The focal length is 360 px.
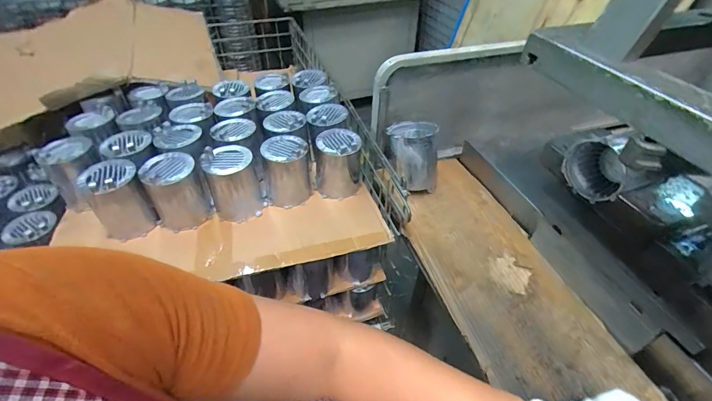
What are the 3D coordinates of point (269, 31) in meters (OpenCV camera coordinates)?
(-0.315, -0.614, 1.298)

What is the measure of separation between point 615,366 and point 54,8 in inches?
78.46

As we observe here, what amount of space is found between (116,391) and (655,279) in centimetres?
58.9

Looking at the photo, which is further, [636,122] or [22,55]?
[22,55]

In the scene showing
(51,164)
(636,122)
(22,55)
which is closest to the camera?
(636,122)

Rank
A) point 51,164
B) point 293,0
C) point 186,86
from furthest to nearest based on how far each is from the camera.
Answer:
point 293,0 → point 186,86 → point 51,164

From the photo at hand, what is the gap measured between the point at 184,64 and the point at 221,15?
0.463m

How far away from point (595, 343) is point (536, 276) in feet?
0.391

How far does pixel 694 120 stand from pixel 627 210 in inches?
8.59

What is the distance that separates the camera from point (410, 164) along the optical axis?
0.675 metres

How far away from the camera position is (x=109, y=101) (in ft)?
2.661

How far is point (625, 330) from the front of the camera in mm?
493

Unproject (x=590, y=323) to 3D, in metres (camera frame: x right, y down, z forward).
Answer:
(0.339, 0.178, 0.518)

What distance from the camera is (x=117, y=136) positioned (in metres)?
0.676

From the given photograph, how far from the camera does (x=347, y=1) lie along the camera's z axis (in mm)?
1772

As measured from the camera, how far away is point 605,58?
388 mm

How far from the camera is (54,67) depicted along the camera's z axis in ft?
3.318

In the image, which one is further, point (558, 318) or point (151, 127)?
point (151, 127)

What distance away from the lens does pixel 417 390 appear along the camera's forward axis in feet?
1.115

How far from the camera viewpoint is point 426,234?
62.9cm

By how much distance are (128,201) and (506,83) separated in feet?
2.531

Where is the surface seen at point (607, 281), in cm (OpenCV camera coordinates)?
(35.6, 11.5, 50.6)

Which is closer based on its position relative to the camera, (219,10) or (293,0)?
(219,10)
